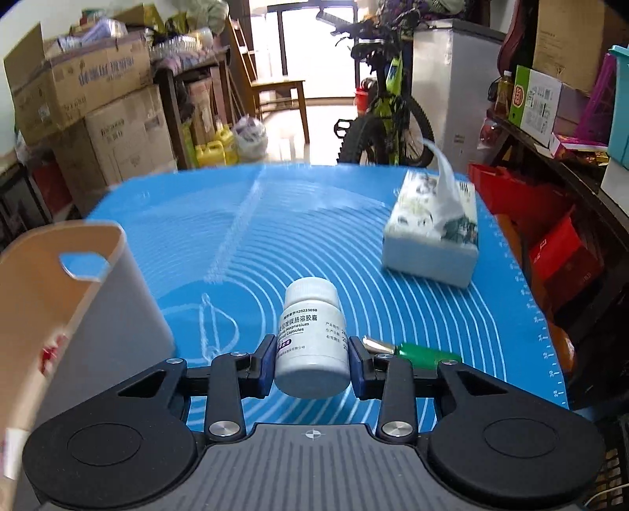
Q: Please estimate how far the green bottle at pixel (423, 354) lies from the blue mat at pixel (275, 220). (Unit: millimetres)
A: 240 millimetres
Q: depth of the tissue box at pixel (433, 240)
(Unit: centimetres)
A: 23.7 centimetres
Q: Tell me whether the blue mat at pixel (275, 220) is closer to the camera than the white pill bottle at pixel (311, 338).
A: No
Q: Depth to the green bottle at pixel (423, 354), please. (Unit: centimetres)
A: 19.0 centimetres
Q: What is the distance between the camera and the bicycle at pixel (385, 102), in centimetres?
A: 74.1 centimetres
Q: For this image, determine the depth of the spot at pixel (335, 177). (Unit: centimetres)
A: 42.9 centimetres
